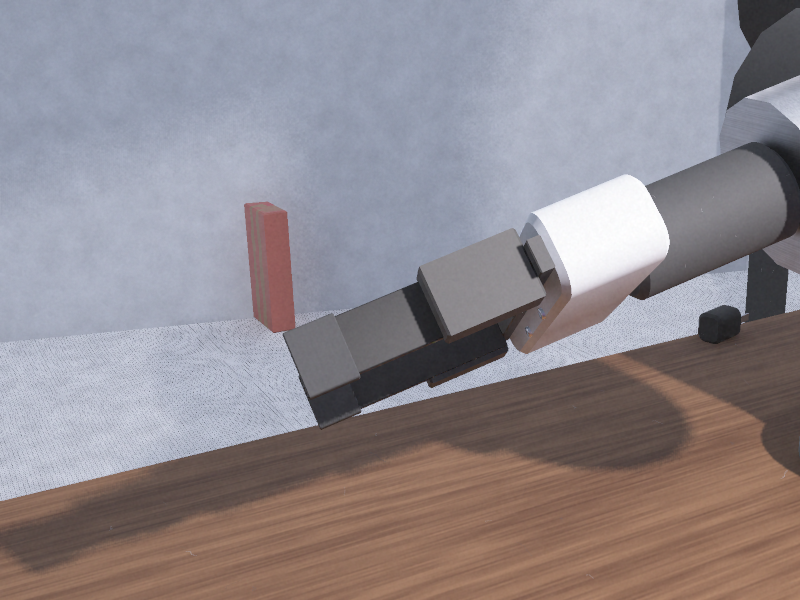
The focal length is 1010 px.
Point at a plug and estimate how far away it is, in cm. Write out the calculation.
Position in the image: (720, 324)
Edges: (698, 334), (740, 314)
Span in the image = √((740 − 698)² + (334 − 314)²) = 47 px
Actual span ≈ 4.0 cm
Distance from the camera = focal length × actual span / span in the image = 1010 × 4.0 / 47 = 86.0 cm
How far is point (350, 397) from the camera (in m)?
0.461
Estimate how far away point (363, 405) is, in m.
0.462
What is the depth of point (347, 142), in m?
2.843
